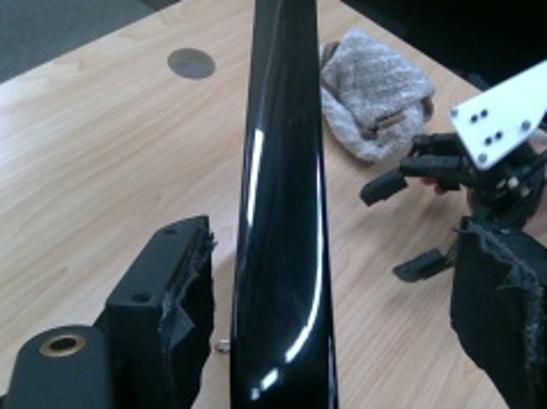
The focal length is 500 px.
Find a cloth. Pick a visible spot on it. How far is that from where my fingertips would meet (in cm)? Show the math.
Where the fingertips would meet: at (329, 257), depth ~ 11.2 cm
Cloth: at (378, 90), depth ~ 48.4 cm
Ahead = object depth - fingertip depth = 48.4 - 11.2 = 37.2 cm
Right of the fingertips ~ 8.0 cm
Down from the fingertips ~ -15.5 cm
Straight-line distance = sqrt(ahead**2 + right**2 + down**2) = sqrt(37.2**2 + 8.0**2 + (-15.5)**2) = 41.1 cm
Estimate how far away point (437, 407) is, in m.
0.373
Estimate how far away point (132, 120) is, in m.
0.459
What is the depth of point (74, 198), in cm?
40.1
